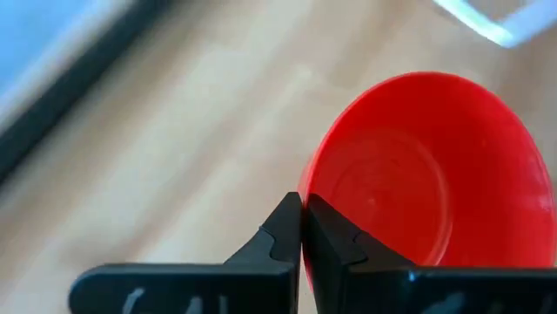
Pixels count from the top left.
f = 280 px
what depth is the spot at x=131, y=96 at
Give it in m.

0.190 m.

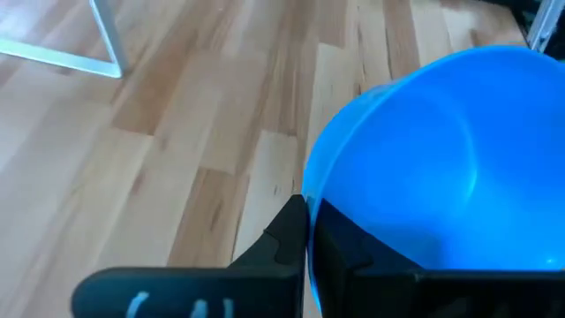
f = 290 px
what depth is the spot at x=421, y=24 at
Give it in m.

0.376 m.

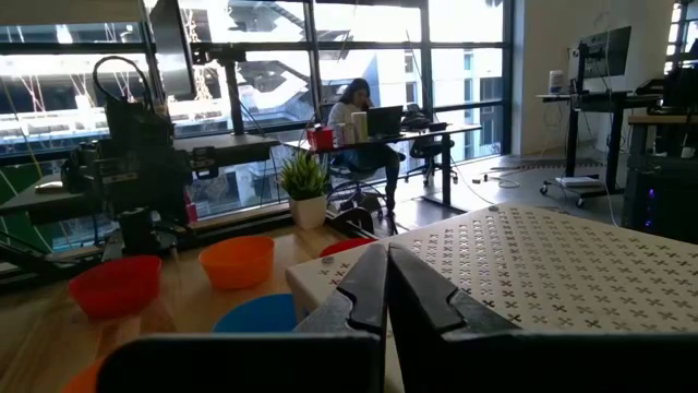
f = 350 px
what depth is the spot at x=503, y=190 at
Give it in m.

3.782 m.

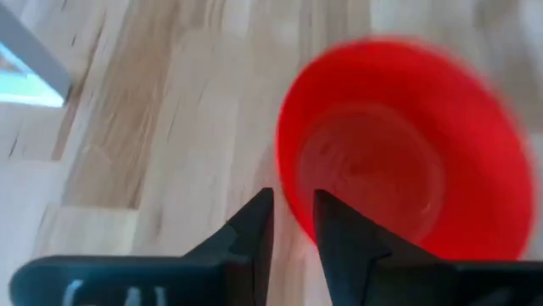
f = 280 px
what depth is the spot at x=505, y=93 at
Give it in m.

0.172 m.

